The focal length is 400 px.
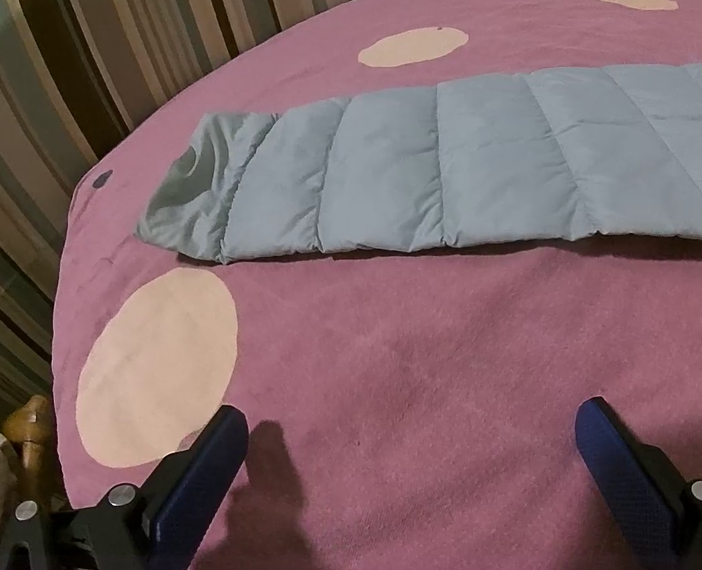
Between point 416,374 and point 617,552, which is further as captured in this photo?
point 416,374

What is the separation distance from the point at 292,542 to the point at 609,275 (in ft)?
0.412

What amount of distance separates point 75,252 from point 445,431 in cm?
32.3

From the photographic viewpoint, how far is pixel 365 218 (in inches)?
6.00

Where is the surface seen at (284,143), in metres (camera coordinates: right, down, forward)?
(-0.037, -0.075, 0.206)

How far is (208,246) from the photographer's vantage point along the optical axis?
17.8 centimetres

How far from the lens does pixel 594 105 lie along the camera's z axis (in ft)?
0.507

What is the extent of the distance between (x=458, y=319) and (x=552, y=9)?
379 millimetres

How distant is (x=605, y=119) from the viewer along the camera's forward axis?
5.70 inches

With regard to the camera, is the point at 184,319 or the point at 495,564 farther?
the point at 184,319

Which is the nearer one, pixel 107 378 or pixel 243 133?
pixel 107 378

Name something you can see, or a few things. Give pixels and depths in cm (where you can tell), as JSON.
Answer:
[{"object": "sleeve cuff", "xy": [188, 184], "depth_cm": 19.6}, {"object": "striped pillows", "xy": [77, 53]}]

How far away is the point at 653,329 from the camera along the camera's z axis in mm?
94

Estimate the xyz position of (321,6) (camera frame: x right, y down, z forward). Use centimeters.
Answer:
(-6.8, -47.4, 56.8)

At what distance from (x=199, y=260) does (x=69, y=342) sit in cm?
10.2

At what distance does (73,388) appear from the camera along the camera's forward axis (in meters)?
0.163

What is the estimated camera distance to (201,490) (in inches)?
3.18

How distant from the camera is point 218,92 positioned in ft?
1.350
